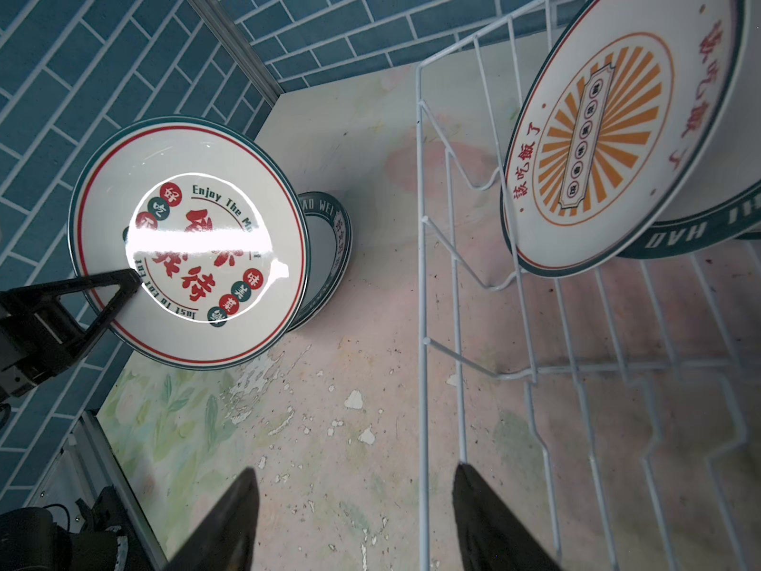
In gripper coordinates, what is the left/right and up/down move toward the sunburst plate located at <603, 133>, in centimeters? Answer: To center the sunburst plate located at <603, 133> on the tool axis, the gripper moves 16.4 centimeters right and 8.4 centimeters up.
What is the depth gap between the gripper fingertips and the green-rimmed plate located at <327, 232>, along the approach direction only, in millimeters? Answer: Roughly 363 millimeters.
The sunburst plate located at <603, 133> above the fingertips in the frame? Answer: Yes.
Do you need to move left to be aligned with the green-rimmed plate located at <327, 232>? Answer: Yes
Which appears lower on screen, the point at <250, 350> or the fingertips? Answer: The fingertips are lower in the camera image.
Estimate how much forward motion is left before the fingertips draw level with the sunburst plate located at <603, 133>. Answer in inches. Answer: The sunburst plate located at <603, 133> is 6.5 inches ahead.
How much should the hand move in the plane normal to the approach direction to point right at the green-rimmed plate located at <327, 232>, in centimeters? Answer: Aligning the claw with the green-rimmed plate located at <327, 232> in the gripper's frame takes 2.7 centimeters left and 3.3 centimeters down.
